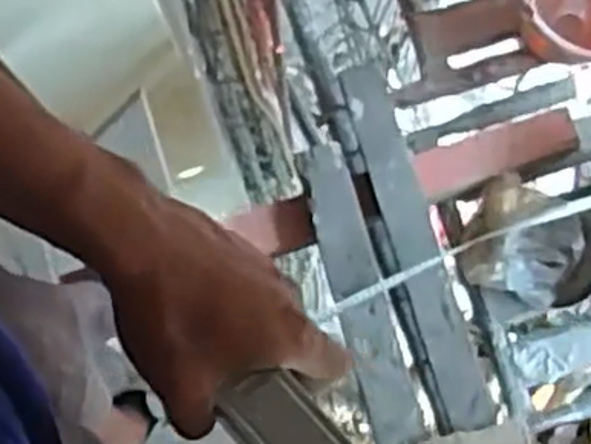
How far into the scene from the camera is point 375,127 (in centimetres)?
145.8

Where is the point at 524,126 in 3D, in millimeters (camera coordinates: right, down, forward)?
(351, -145, 1470)

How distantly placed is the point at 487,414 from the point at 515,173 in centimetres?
38.5

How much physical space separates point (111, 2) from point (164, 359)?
129.5cm

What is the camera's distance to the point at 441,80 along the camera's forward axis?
62.30 inches

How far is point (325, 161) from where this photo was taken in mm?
1423

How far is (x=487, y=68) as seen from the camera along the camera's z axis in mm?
1586

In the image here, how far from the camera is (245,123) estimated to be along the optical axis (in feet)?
9.14

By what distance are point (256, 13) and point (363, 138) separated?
1012mm

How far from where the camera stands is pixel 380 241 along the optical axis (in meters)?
1.46

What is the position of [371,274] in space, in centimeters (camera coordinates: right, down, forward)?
(11.2, 7.8, 140.8)

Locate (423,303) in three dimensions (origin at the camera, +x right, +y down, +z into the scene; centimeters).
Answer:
(18.5, 11.8, 137.3)

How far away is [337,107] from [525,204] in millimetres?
336

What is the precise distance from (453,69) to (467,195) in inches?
9.46

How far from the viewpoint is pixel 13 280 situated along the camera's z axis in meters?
0.59

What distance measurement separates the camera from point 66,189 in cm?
39.4

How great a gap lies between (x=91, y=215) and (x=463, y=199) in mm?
1151

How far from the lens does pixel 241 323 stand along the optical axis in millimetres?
427
